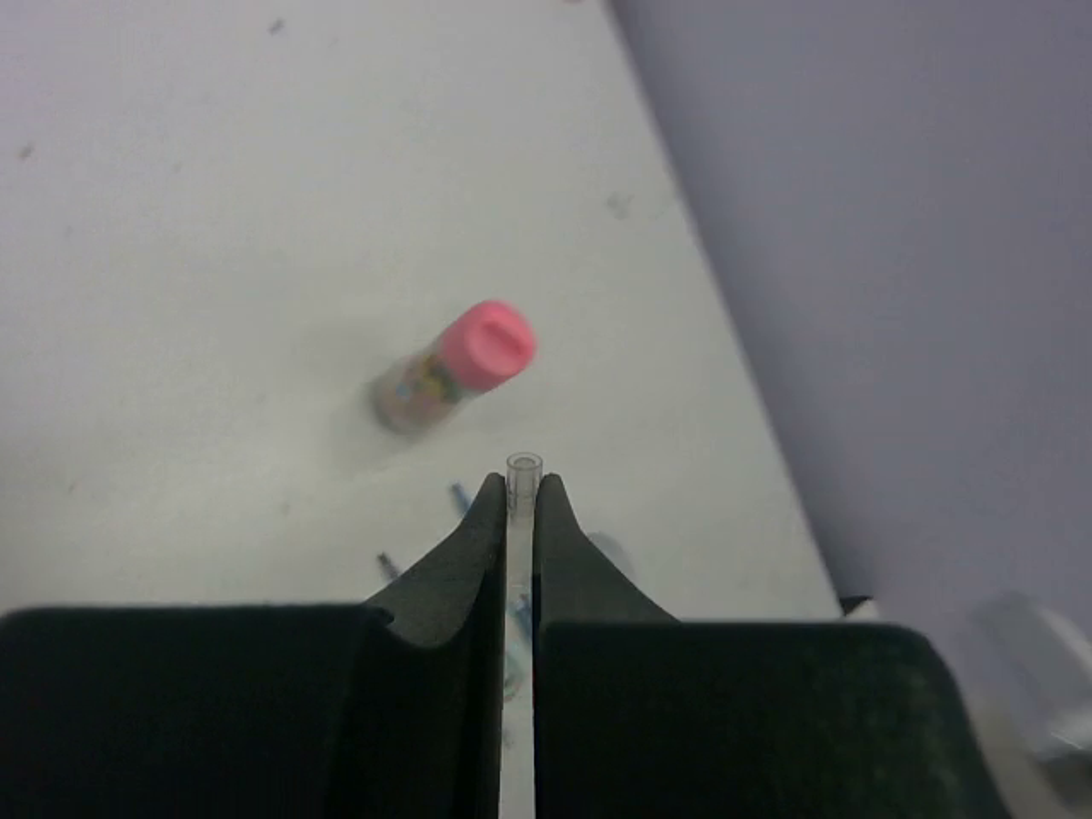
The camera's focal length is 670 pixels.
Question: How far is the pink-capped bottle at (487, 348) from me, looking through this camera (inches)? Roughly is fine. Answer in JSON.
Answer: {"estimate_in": 13}

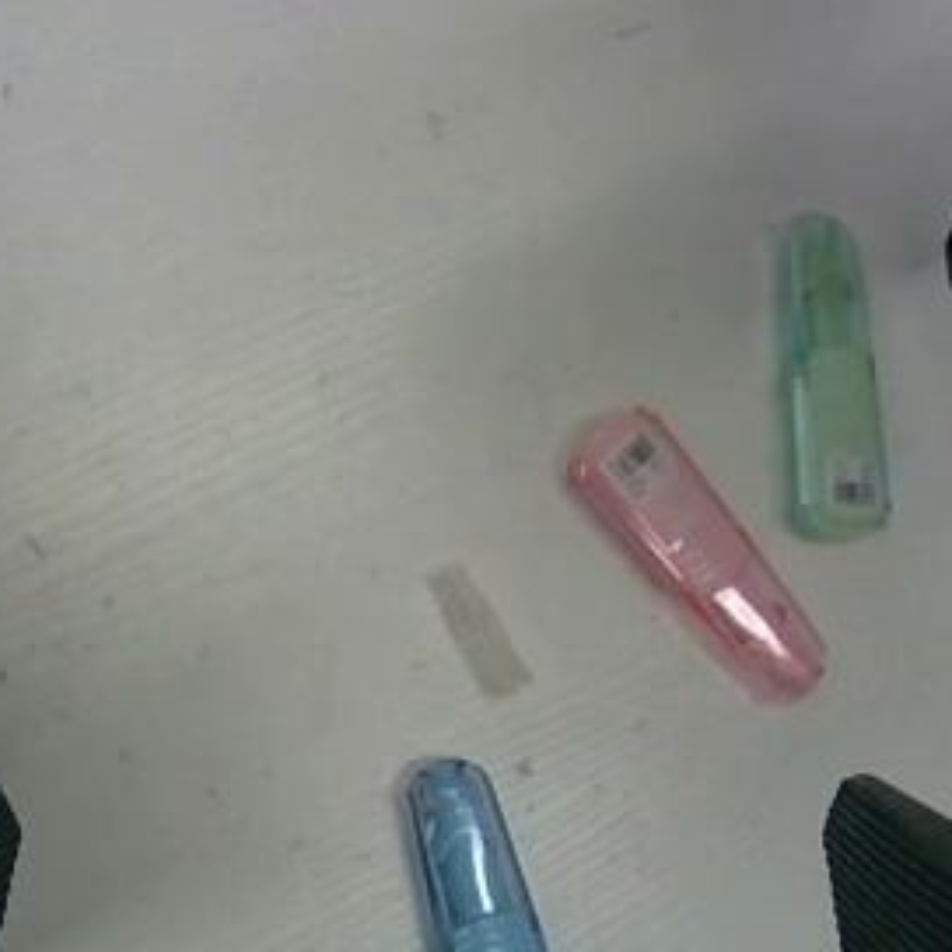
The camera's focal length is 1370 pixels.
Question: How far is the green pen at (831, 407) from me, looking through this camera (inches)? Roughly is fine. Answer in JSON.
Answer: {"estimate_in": 14}

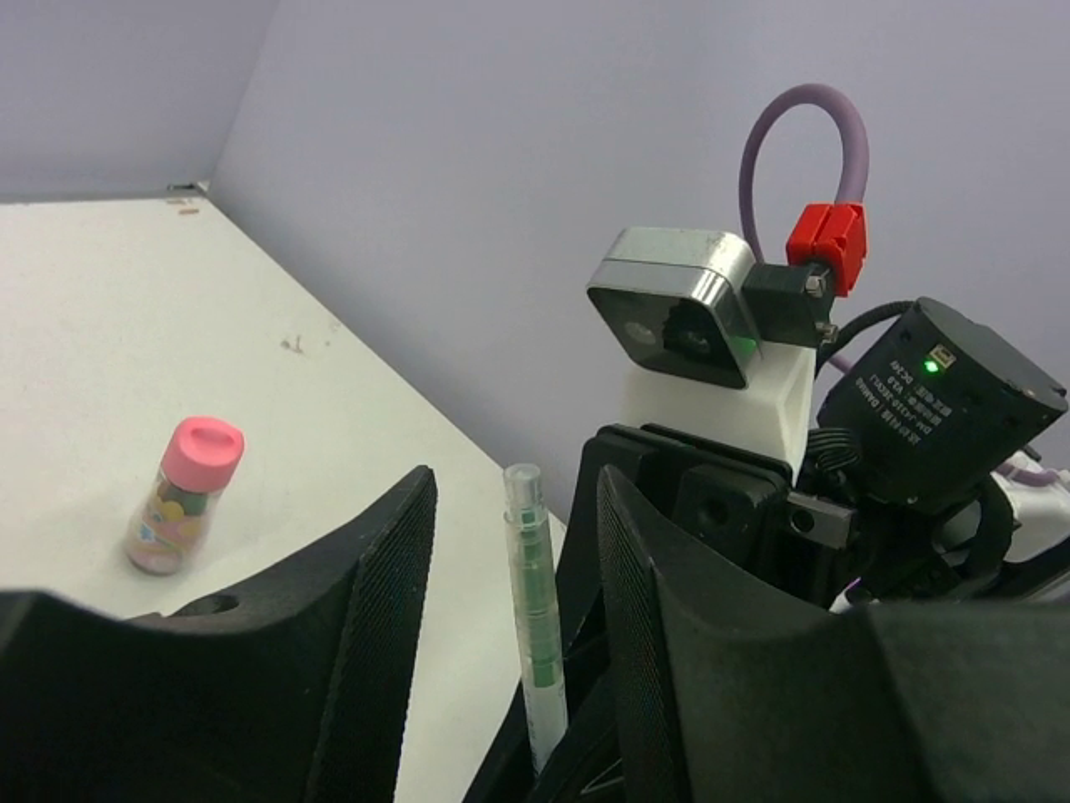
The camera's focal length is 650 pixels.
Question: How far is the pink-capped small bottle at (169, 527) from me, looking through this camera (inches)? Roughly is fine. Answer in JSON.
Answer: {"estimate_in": 17}

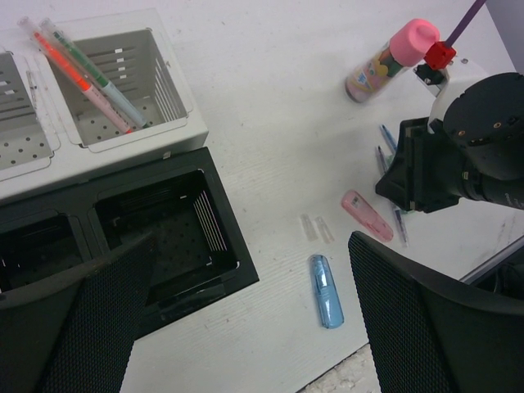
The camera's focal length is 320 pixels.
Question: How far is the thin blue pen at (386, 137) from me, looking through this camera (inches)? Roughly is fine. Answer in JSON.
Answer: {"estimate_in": 18}

